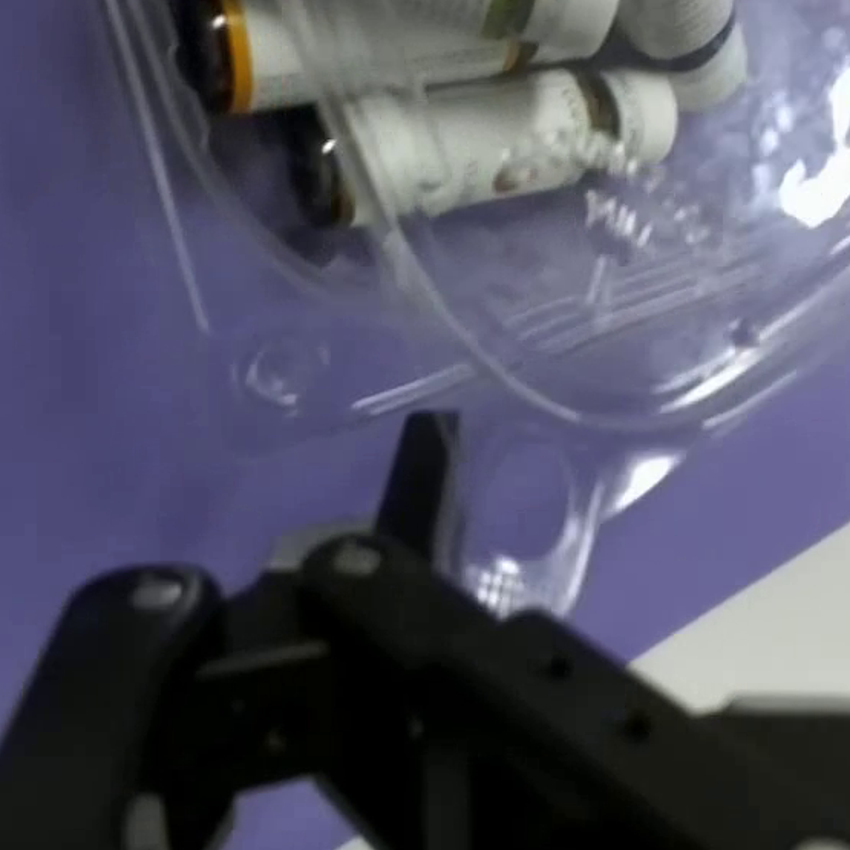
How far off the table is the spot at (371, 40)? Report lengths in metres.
Its height is 0.033 m.
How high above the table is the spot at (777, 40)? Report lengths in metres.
Its height is 0.000 m.
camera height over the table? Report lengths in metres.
It's 0.223 m up.
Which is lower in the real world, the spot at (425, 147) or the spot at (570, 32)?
It's the spot at (425, 147).
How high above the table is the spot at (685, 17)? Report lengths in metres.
It's 0.037 m up.
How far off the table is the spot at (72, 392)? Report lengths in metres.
It's 0.000 m up.
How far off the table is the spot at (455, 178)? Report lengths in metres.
It's 0.025 m up.
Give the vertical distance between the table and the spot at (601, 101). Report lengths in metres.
Its height is 0.025 m.
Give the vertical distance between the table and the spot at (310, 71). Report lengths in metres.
Its height is 0.028 m.
